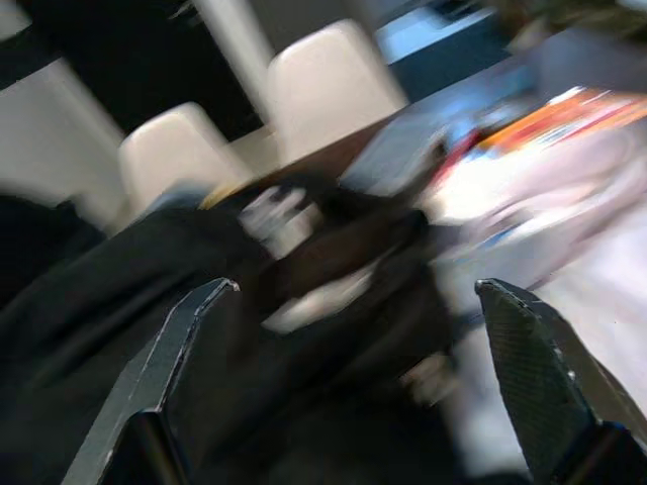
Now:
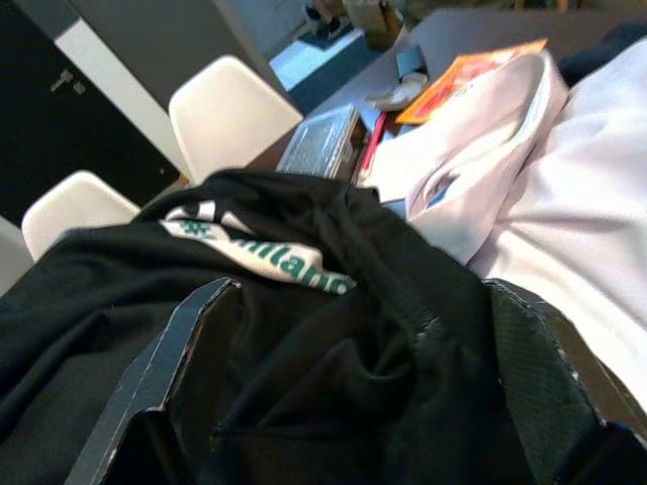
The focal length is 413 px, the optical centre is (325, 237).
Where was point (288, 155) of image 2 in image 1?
[371, 148]
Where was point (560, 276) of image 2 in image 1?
hidden
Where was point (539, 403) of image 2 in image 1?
on the gripper
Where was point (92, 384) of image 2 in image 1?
hidden
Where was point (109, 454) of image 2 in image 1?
on the gripper
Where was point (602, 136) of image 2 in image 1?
out of view
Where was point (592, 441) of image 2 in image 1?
on the gripper
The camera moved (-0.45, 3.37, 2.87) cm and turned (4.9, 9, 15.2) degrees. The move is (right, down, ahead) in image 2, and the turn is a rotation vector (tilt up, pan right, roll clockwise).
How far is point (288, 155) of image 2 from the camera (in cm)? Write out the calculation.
In image 1: (371, 148)
Lens distortion: small
With the camera's turn undone = (371, 148) rotated by (-4.9, -9, -15.2) degrees = (287, 184)
Disparity in y = 184 - 155 = 29 px
Pixels from centre = 184 - 237 = -53 px
Depth = (focal length × move down - pixels from centre × move ahead) / disparity = (413 × 3.37 - (-53) × 2.87) / 29 = (1391.81 - (-152.11)) / 29 = 1543.92 / 29 = 53.2 cm
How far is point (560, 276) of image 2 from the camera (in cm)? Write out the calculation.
In image 1: hidden, so can't triangulate
Estimated depth ≈ 19.9 cm
